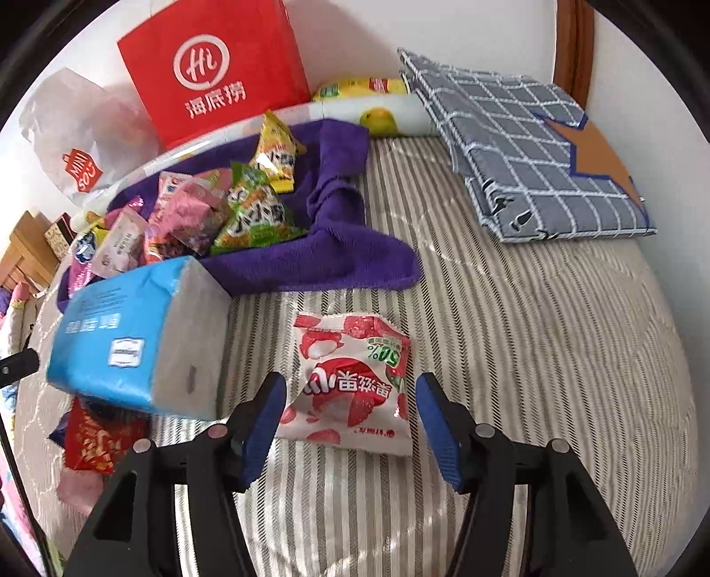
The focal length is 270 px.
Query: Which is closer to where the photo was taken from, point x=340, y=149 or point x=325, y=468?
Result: point x=325, y=468
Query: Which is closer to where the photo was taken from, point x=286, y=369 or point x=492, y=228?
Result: point x=286, y=369
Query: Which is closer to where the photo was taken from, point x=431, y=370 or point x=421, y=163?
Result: point x=431, y=370
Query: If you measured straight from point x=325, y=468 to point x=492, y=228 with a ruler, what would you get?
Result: 19.1 cm
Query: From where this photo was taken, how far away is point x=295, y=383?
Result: 14.7 cm
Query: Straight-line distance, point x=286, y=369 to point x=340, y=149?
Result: 19.3 cm
